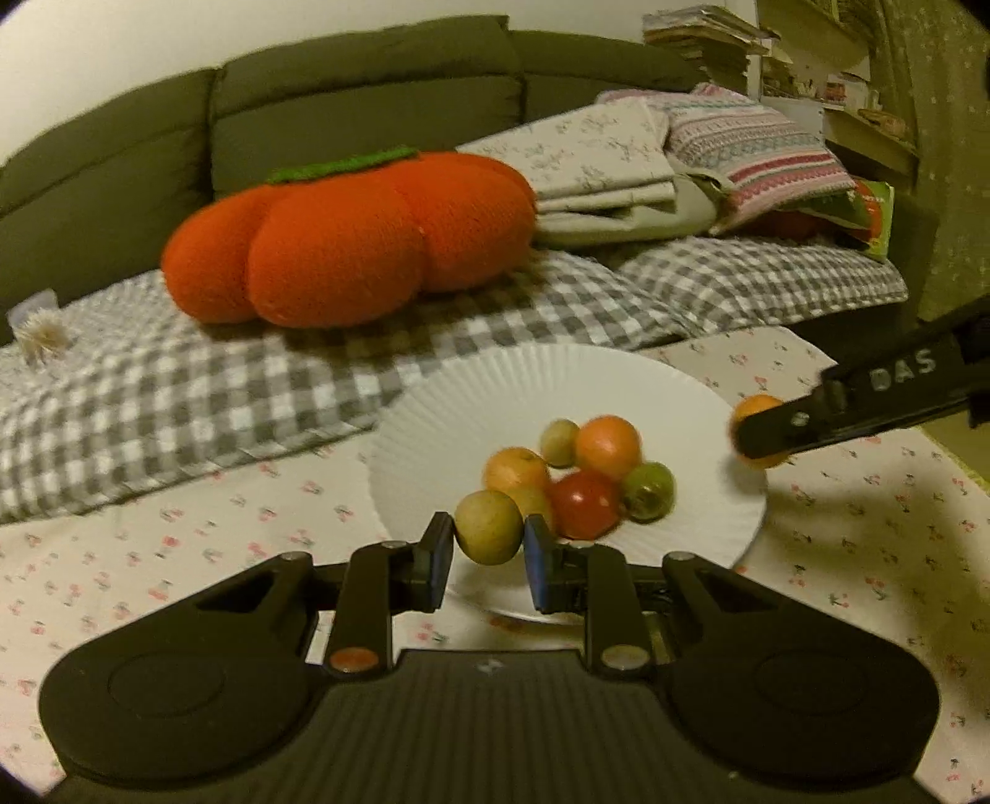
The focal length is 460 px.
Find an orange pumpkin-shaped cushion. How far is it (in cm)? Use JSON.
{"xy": [345, 249], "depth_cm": 27.6}
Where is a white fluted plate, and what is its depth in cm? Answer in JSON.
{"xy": [489, 400], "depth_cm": 29.7}
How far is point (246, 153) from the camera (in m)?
0.630
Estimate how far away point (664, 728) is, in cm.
4.5
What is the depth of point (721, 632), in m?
0.062
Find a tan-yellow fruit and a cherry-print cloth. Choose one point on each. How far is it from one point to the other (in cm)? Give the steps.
Tan-yellow fruit: pixel (486, 517), depth ~ 14.4 cm
Cherry-print cloth: pixel (874, 531), depth ~ 20.4 cm
Offset in the image plane ~ 24.2 cm
Depth offset = 20.4 - 14.4 = 6.0 cm
Total distance = sqrt(offset in the image plane**2 + depth offset**2) = sqrt(24.2**2 + 6.0**2) = 24.9 cm
